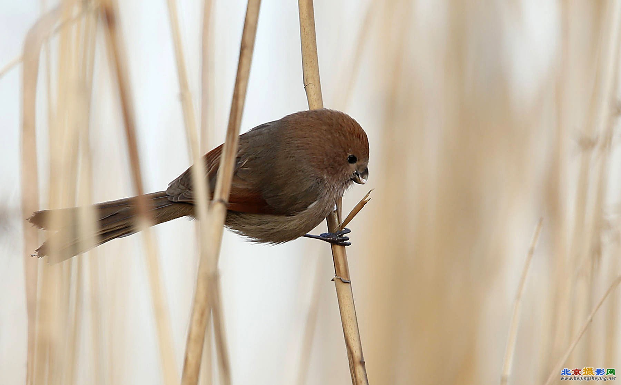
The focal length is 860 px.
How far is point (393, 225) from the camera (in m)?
0.32
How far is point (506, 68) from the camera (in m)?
0.32
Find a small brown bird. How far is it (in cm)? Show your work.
Position in the image: (259, 188)
Edge pixels: (38, 250), (368, 153)
Size in the image = sqrt((368 - 38)**2 + (250 - 153)**2) = 344 px
True size ~ 11.5 cm
Distance from the camera = focal length * true size / size in the image = 860 * 11.5 / 344 = 28.8 cm
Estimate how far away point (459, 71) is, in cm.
32.1
